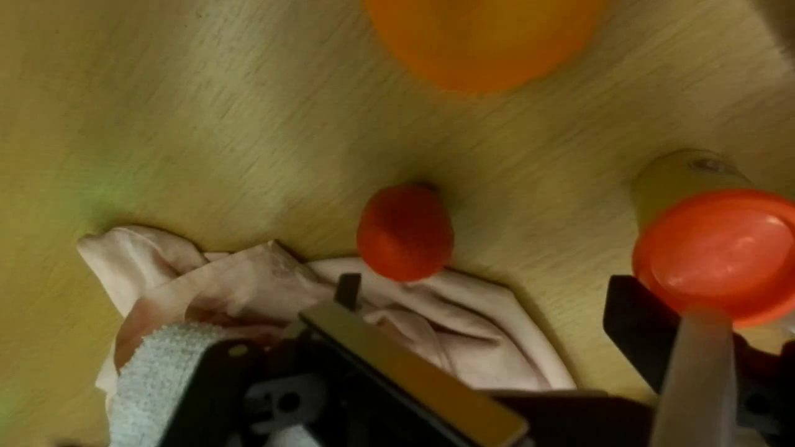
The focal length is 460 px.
Say the depth of the yellow container at pixel (714, 254). (Unit: cm) Use a full sentence.
Seen from the camera, the yellow container at pixel (714, 254) lies at a depth of 14.6 cm.
Judging by the image, how wide do you think the red strawberry plush toy at pixel (405, 233) is, in cm? Use a full sentence.
Width-wise, the red strawberry plush toy at pixel (405, 233) comes in at 4.2 cm.
How long would a straight line from the yellow container at pixel (714, 254) to the red strawberry plush toy at pixel (405, 233) be, in cm? Use a full sentence.
The estimated distance from the red strawberry plush toy at pixel (405, 233) to the yellow container at pixel (714, 254) is 10.7 cm.
